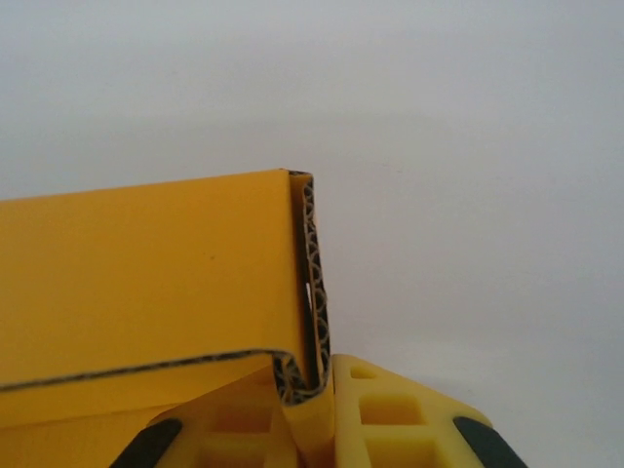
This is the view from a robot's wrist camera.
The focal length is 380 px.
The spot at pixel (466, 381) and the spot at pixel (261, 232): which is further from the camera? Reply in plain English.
Of the spot at pixel (466, 381) and the spot at pixel (261, 232), the one farther from the camera is the spot at pixel (466, 381).
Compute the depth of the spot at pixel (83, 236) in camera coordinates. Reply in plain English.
From where the picture was taken, the spot at pixel (83, 236) is about 9.9 centimetres away.
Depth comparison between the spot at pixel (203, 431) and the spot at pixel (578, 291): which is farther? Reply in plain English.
Comparing the spot at pixel (203, 431) with the spot at pixel (578, 291), the object at greater depth is the spot at pixel (578, 291).
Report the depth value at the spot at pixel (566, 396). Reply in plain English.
Looking through the camera, the spot at pixel (566, 396) is about 18.4 centimetres away.
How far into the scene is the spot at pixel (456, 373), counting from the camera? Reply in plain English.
In camera coordinates, the spot at pixel (456, 373) has a depth of 19.2 centimetres.
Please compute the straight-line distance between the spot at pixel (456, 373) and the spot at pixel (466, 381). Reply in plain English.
Going straight from the spot at pixel (456, 373) to the spot at pixel (466, 381) covers 0.6 centimetres.
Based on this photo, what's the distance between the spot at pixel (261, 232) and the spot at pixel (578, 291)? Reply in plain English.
As the crow flies, the spot at pixel (261, 232) to the spot at pixel (578, 291) is 19.0 centimetres.
